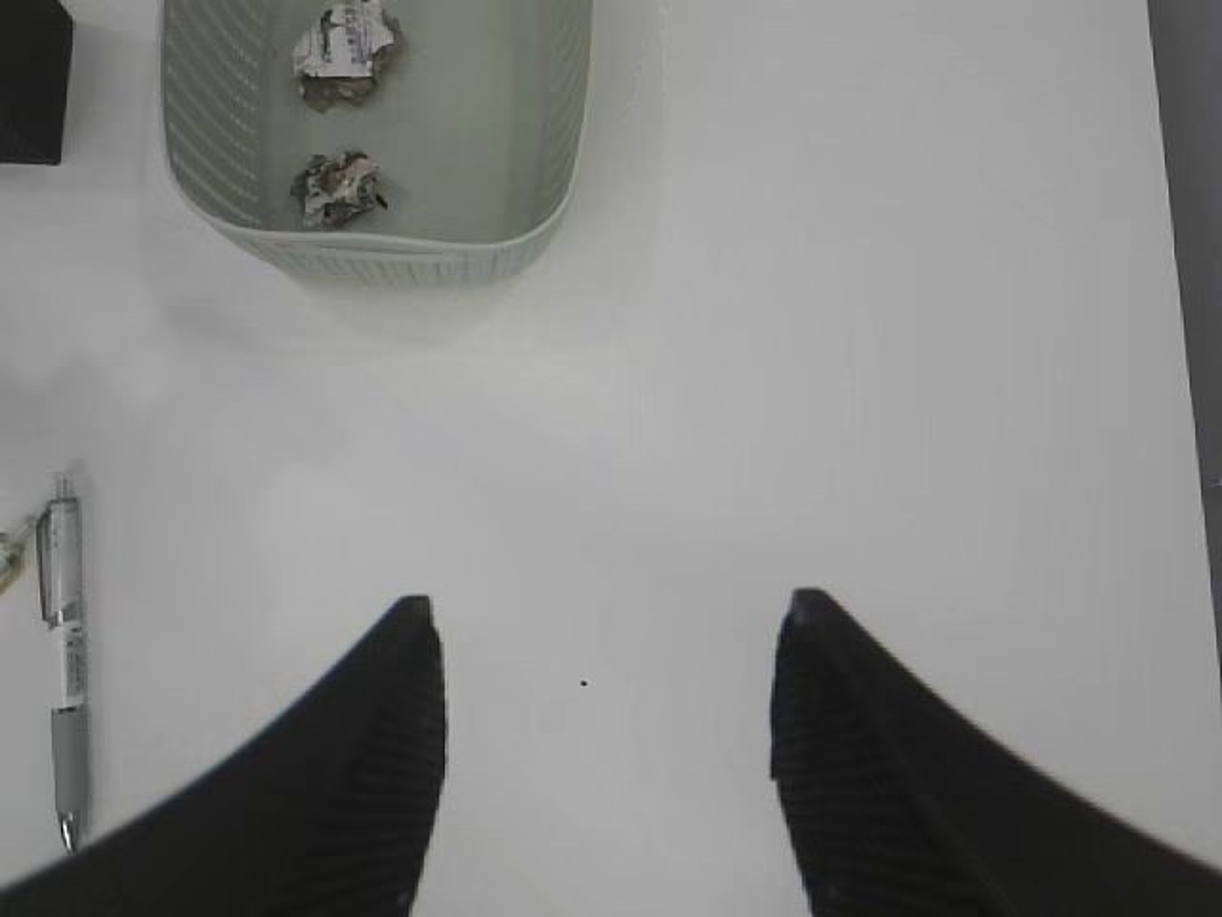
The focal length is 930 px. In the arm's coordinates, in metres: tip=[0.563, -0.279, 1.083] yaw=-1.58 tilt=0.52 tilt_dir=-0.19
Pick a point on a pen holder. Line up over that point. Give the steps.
Pen holder: at (35, 58)
Spot straight below the gripper: (526, 535)
Gap right in the image ≈ -0.206 m
Gap up in the image ≈ 0.205 m
Image right, in the arm's axes = (cos(yaw), sin(yaw)) = (cos(-1.58), sin(-1.58)) = (-0.009, -1.000)
Image up, in the arm's axes = (-sin(yaw), cos(yaw)) = (1.000, -0.009)
Move = gap right × image right + gap up × image up = -0.206 × (-0.009, -1.000) + 0.205 × (1.000, -0.009) = (0.207, 0.204) m
Target = tip + move = (0.563, -0.279) + (0.207, 0.204) = (0.770, -0.075) m
Length of the move = √(0.207² + 0.204²) = 0.291 m
Lined up to begin with (within 0.02 m)? 0.291 ≥ 0.02, so no
